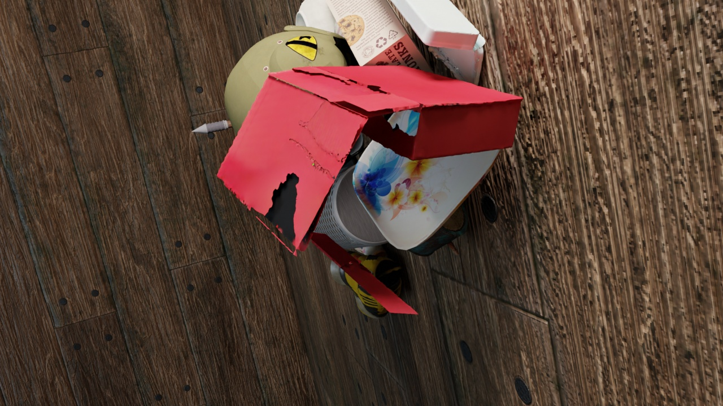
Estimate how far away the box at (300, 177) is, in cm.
51.1
